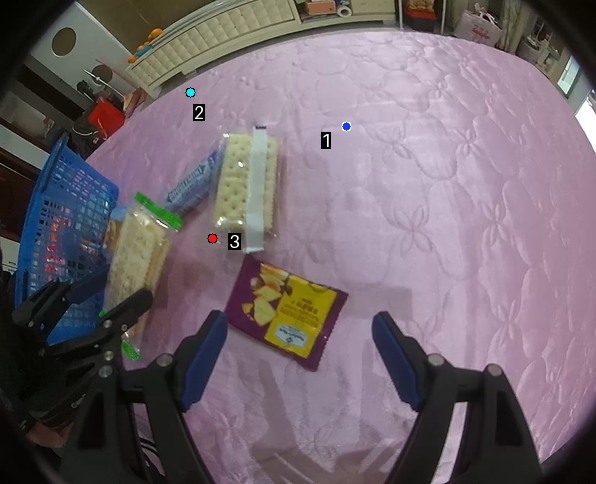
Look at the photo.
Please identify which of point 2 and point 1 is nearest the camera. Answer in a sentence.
Point 1 is closer to the camera.
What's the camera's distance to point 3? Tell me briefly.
Approximately 17.3 centimeters.
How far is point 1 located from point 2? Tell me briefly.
About 25.4 centimeters.
